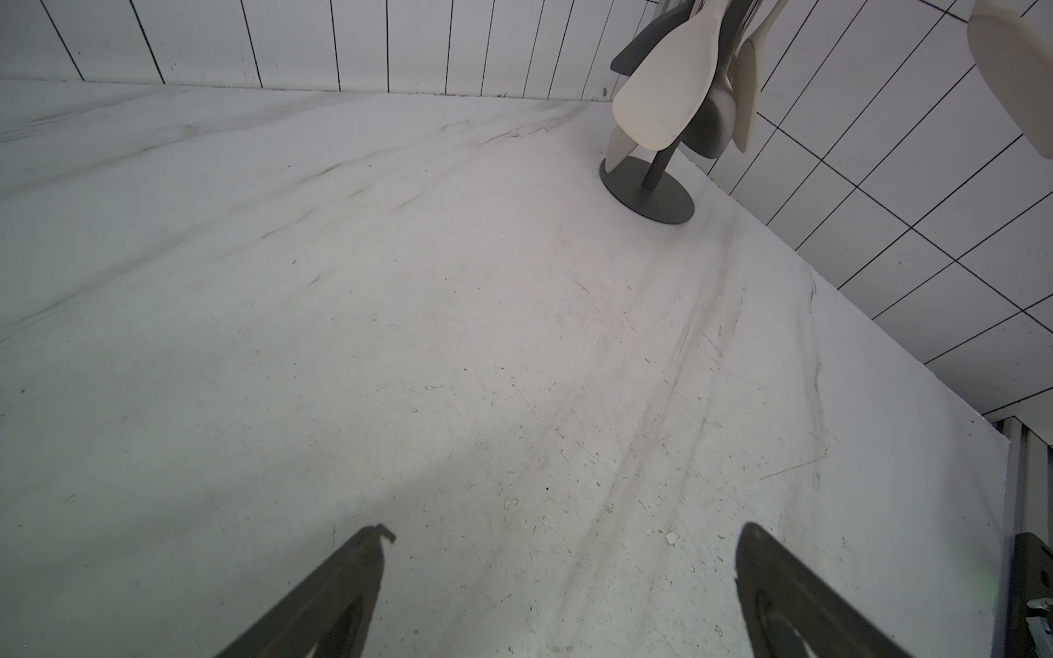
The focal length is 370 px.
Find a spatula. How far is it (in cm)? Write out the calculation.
Location: (660, 99)
Opposite edges: (652, 49), (707, 90)
Size in pixels = √((707 - 652)² + (90 - 49)²) = 69 px
Physical size ≈ 7.2 cm
Depth = focal length × physical size / size in pixels = 370 × 7.2 / 69 = 38.6 cm
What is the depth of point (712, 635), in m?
0.205
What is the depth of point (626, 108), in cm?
40.5
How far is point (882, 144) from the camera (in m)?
0.483
